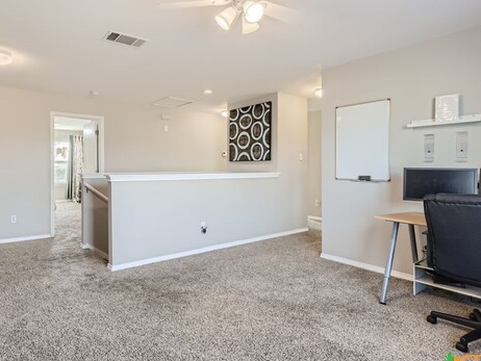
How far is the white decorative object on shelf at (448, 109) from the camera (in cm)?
285.9
